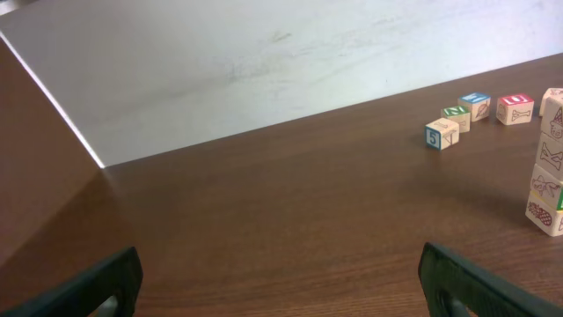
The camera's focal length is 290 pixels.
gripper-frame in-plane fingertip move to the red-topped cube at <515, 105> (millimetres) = right by 312 / down by 30
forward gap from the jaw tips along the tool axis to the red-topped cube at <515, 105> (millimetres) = 302
